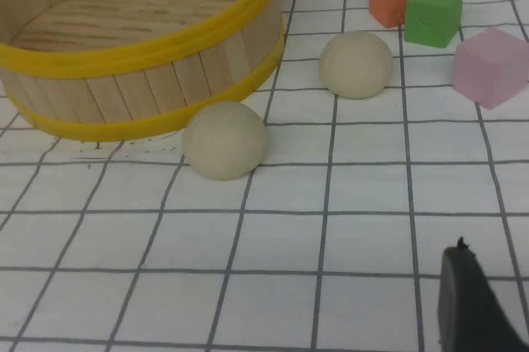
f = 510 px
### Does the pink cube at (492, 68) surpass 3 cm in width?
yep

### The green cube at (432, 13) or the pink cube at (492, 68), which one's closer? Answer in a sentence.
Looking at the pink cube at (492, 68) and the green cube at (432, 13), what sits nearer the lens is the pink cube.

